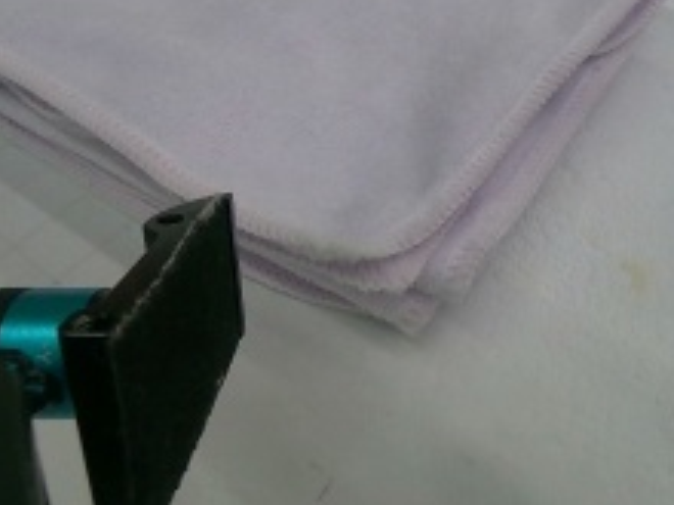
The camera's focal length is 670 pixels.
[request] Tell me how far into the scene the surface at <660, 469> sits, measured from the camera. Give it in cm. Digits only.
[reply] 14.5
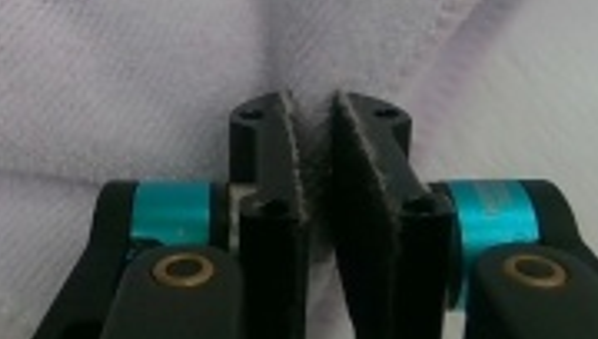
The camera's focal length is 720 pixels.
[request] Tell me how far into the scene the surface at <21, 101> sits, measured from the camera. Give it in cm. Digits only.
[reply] 10.1
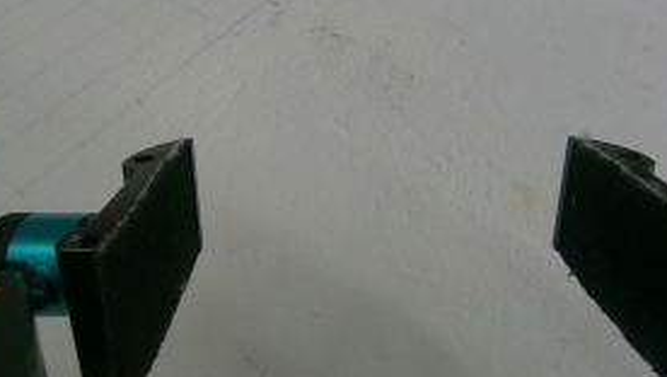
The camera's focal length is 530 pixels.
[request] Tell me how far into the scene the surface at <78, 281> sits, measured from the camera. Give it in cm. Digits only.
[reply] 6.5
